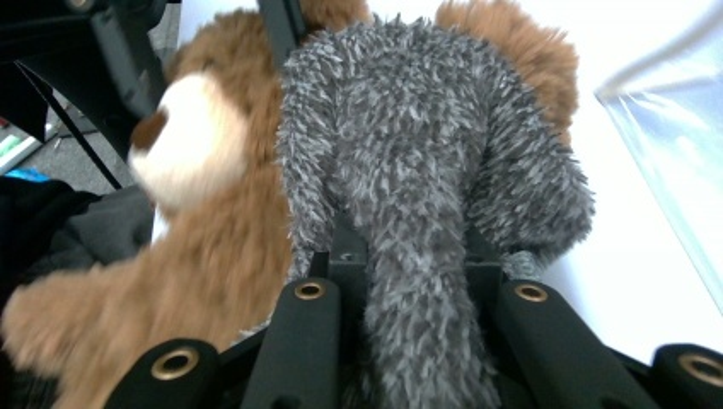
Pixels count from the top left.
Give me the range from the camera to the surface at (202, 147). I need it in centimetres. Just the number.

13.5

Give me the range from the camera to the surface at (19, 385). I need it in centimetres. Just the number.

24.1

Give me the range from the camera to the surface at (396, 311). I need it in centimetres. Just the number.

6.5

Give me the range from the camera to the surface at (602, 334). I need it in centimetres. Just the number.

18.1

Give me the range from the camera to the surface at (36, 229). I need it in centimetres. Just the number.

29.4

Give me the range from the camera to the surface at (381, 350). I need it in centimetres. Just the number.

6.3

